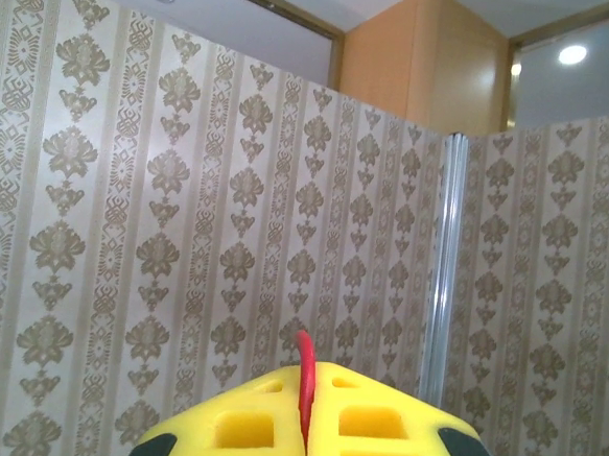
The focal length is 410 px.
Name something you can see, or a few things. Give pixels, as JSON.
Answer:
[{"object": "red strand", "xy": [304, 376]}]

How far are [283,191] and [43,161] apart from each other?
39.3 cm

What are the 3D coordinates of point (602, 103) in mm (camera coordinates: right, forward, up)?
(1538, 2120, 642)

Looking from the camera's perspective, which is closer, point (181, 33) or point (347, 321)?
point (181, 33)

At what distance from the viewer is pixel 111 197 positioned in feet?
1.982

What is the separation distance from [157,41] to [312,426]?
0.697 metres

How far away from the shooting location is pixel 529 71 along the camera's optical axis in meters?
2.430

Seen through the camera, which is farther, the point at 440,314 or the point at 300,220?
the point at 440,314

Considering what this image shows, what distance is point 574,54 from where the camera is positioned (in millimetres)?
2247

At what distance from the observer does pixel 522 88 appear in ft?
8.037

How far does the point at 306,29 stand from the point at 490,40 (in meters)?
1.076

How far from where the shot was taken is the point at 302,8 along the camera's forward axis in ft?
7.938

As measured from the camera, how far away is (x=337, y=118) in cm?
84.9

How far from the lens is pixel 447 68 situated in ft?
7.168

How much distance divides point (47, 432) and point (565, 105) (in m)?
2.659

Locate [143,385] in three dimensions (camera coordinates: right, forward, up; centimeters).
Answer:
(-25.8, 63.9, -25.3)

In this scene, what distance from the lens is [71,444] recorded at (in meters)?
0.580

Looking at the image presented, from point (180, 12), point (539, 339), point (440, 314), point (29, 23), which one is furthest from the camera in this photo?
point (180, 12)
